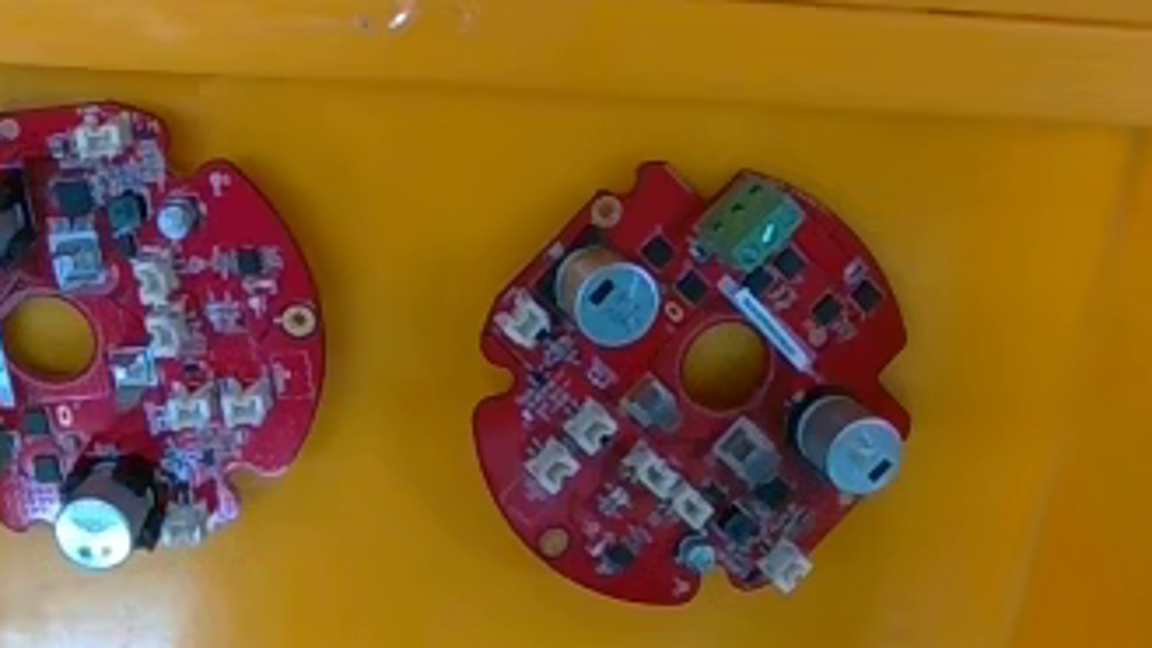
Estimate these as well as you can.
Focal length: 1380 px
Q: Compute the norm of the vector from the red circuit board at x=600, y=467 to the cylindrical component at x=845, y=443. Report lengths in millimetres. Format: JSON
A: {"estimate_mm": 48}
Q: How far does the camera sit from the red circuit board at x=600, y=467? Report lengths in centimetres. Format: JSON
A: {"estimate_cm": 27.6}
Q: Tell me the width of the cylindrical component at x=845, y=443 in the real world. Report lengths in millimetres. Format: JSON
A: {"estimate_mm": 21}
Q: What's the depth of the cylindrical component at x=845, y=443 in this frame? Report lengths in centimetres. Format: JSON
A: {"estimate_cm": 26.9}
